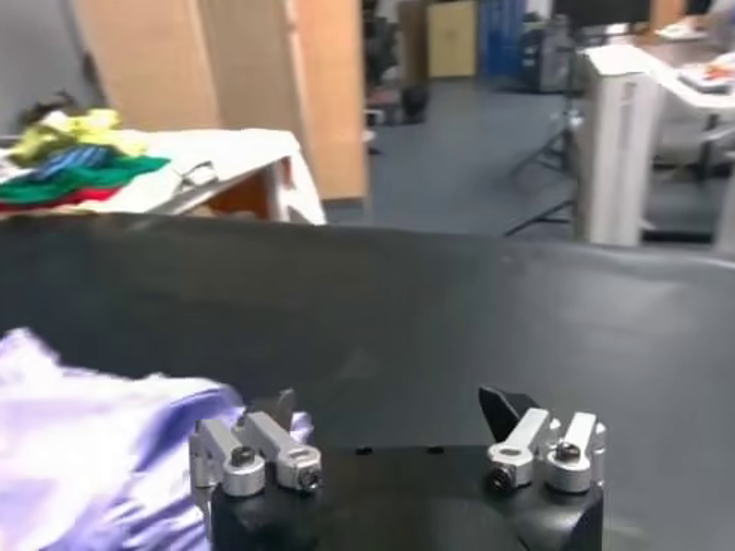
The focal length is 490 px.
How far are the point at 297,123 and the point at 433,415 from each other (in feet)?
6.824

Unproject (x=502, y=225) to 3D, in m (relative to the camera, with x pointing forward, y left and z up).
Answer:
(2.576, -0.703, 0.261)

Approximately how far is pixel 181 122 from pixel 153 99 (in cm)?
15.6

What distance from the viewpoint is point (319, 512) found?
13.4 cm

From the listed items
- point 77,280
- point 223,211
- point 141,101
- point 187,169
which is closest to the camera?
point 77,280

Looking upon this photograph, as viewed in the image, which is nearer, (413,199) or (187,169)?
(187,169)

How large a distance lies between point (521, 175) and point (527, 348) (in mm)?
3034

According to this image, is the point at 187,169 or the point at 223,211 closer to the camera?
the point at 187,169

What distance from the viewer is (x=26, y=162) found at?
89.7 centimetres

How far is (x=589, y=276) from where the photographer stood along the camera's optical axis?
48.3 centimetres

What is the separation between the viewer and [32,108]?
3.434m

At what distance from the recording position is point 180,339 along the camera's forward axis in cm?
46.3

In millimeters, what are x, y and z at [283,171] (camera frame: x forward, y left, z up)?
(1324, 225, 279)

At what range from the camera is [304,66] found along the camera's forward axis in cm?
230.2

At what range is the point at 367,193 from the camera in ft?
9.532

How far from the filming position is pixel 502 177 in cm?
322.3

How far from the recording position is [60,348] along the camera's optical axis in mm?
472

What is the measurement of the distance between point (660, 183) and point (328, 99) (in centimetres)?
194.6

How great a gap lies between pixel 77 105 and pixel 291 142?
3224mm

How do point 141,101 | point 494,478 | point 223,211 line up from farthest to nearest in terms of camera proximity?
point 141,101 → point 223,211 → point 494,478

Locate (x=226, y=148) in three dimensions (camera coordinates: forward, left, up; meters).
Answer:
(1.149, 0.328, 0.295)

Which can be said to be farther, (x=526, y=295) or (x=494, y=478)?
(x=526, y=295)

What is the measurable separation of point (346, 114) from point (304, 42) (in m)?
0.424
